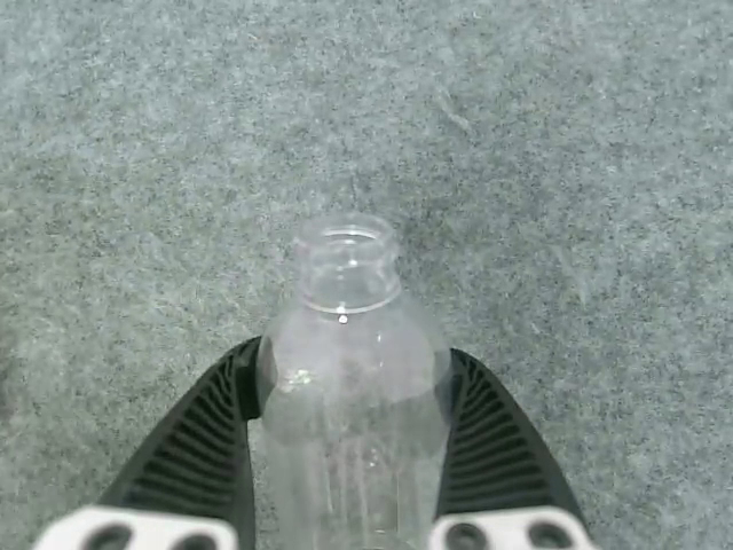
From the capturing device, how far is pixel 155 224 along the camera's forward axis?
0.255 meters

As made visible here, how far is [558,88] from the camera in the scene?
276 millimetres

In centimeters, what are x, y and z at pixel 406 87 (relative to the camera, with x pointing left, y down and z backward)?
(-1.5, -10.0, -27.4)

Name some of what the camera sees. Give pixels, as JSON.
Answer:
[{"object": "clear plastic bottle", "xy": [344, 276]}]

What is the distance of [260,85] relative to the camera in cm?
27.4

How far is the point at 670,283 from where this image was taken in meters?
0.254

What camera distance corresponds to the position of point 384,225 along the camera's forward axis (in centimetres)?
25.5

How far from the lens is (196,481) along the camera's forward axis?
0.088 meters

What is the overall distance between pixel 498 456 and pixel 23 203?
0.267 meters

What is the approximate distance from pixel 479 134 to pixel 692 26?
139 millimetres

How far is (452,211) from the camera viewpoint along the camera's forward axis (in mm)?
258

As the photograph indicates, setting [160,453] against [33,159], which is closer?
[160,453]

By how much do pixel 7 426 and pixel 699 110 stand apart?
14.73 inches

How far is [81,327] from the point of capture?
24.3cm

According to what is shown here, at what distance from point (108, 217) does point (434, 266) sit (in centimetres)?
16.2

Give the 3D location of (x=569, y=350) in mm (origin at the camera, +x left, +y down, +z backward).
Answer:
(-91, 35, -244)
